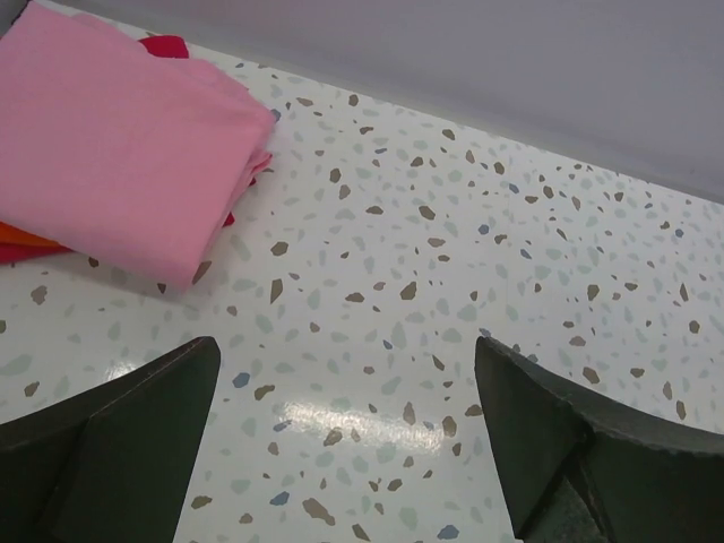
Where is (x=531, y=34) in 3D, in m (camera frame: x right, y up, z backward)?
(0.180, 0.268, -0.486)

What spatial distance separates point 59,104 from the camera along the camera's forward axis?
0.37 meters

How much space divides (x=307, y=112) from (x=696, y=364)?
0.55 metres

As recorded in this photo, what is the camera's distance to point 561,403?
89 millimetres

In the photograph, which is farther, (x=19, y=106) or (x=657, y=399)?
(x=657, y=399)

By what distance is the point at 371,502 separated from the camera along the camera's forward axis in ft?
1.23

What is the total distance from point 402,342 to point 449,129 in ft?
0.97

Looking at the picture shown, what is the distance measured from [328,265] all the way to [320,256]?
0.01 m

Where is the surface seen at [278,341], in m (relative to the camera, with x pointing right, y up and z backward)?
(-0.084, -0.061, -0.410)

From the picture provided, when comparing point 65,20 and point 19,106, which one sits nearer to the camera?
point 19,106

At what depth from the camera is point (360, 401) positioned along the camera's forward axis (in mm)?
406

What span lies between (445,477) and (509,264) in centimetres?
24.3

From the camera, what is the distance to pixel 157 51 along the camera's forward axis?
1.591ft

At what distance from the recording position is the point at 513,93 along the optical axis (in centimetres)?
55.6

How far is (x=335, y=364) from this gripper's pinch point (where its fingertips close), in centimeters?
27.3

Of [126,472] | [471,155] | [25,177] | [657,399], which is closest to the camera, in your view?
[126,472]

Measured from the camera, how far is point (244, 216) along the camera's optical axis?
0.45m

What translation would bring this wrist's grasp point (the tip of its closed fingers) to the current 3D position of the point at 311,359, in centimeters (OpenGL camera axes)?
(-4.6, -5.4, -26.3)

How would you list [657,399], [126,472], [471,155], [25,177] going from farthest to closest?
1. [471,155]
2. [657,399]
3. [25,177]
4. [126,472]

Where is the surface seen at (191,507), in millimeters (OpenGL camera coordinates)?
(-140, -182, -343)

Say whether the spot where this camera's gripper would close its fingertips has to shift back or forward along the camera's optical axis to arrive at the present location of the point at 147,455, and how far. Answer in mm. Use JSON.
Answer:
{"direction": "back", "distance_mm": 49}

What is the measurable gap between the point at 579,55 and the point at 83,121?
1.687 feet

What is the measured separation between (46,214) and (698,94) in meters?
0.69

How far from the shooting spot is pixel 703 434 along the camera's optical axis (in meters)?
0.07

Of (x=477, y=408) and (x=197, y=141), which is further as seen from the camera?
(x=477, y=408)

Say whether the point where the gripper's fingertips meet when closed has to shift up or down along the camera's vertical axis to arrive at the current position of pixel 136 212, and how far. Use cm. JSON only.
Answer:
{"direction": "up", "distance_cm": 7.6}

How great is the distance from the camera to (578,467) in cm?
7.8
